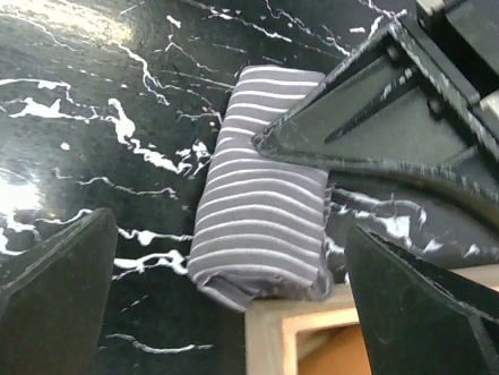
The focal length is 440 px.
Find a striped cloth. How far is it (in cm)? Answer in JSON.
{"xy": [263, 211], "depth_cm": 19.2}
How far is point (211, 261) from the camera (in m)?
0.19
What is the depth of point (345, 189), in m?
0.26
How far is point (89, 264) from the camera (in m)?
0.12
